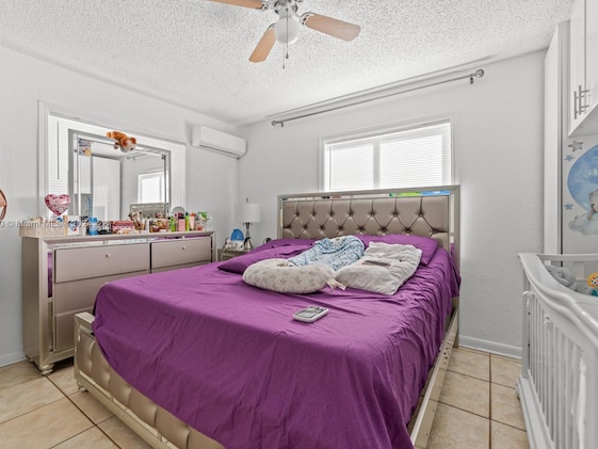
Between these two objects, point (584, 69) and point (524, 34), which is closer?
point (584, 69)

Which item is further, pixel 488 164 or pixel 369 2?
pixel 488 164

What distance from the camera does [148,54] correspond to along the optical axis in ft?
7.64

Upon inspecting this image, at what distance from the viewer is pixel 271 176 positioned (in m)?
3.77

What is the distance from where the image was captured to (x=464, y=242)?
8.51 ft

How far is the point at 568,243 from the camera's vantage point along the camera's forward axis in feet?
6.30

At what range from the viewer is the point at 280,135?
12.1 feet

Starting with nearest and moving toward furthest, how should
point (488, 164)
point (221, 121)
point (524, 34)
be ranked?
point (524, 34) → point (488, 164) → point (221, 121)

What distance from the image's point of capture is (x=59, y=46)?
2.21 meters

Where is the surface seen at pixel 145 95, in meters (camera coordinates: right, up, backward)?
(-1.58, 1.33, -3.08)

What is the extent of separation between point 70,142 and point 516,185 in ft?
12.2

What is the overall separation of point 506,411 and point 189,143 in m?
3.63

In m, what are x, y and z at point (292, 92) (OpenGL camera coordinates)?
(-0.06, 1.32, -3.02)

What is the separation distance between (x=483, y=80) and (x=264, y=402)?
2.86m

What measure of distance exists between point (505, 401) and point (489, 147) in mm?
1844

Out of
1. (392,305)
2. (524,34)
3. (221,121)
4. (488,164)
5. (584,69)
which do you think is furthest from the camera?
(221,121)

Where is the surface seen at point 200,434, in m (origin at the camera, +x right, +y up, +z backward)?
(-0.36, -0.76, -1.09)

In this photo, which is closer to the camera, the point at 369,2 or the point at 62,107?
the point at 369,2

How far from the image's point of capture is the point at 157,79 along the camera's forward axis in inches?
108

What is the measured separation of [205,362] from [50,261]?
5.76ft

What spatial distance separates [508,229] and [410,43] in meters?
1.62

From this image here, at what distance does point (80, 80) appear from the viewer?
2.62m

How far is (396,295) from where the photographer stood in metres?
1.41
